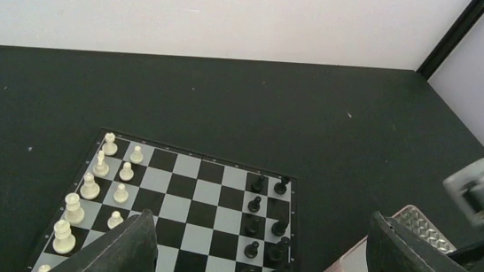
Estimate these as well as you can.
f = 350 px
From the jaws, how far left or right is the board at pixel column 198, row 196? Report lengths in cm. Round it. Number only. Count right as positive.
-8
Distance between end-effector fingertips and the black pawn at pixel column 254, row 205? Report lengths in cm. Round it. Number only.
35
What's the approach-axis offset to the board from the fingertips? Report lengths in cm. Round it. Number only.
27
